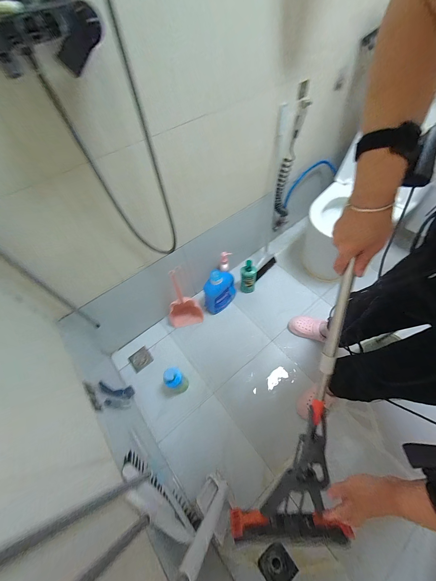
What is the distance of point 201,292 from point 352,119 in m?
1.282

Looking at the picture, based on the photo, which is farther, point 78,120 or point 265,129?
point 265,129

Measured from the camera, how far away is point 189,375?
1.168 metres

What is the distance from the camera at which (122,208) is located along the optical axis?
2.438 feet

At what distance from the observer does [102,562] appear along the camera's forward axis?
0.345m

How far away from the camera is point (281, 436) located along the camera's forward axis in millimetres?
1024

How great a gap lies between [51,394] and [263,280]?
3.943ft

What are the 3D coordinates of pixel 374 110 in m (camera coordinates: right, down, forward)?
(0.214, -0.248, 0.301)

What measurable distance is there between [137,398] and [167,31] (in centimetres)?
134.0

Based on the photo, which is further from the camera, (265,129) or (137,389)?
(137,389)

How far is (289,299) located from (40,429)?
4.280 feet

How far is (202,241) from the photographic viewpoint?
114.8cm

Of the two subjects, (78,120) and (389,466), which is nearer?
(78,120)

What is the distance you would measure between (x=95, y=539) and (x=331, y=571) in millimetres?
958

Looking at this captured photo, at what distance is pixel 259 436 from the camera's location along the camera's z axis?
1.027 meters

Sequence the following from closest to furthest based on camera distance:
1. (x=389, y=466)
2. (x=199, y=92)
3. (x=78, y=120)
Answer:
(x=78, y=120) → (x=199, y=92) → (x=389, y=466)

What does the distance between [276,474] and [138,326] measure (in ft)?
3.065

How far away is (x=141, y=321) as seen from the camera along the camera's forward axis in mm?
1208

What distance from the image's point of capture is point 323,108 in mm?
1070

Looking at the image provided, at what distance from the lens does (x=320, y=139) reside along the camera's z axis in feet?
3.882

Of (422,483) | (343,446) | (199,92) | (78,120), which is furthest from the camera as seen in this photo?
(343,446)

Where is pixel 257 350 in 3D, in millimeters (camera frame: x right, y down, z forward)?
(217, 330, 1198)

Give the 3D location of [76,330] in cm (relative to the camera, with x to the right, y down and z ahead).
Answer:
(-58.6, 16.5, 90.9)
